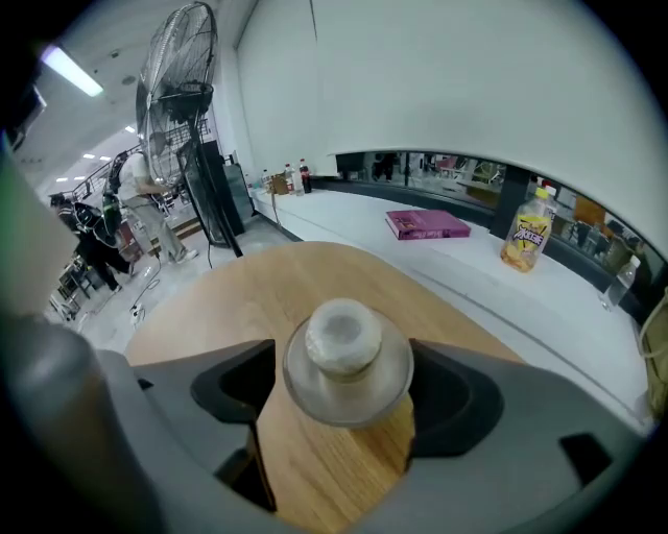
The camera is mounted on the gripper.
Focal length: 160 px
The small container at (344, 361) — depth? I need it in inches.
1.9
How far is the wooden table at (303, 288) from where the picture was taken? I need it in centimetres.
22.0
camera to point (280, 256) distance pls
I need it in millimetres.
296
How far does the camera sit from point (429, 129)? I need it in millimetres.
366
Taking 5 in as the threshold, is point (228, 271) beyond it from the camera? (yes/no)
Yes
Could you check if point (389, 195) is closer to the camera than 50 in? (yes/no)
Yes
